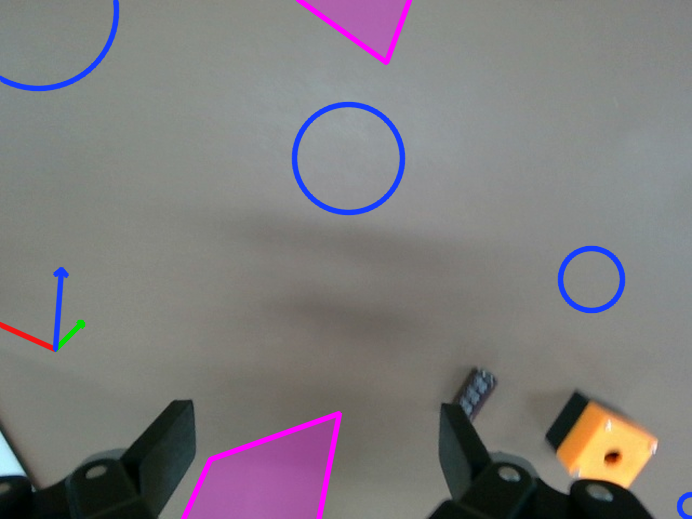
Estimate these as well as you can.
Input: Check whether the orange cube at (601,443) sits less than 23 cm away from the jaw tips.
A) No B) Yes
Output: A
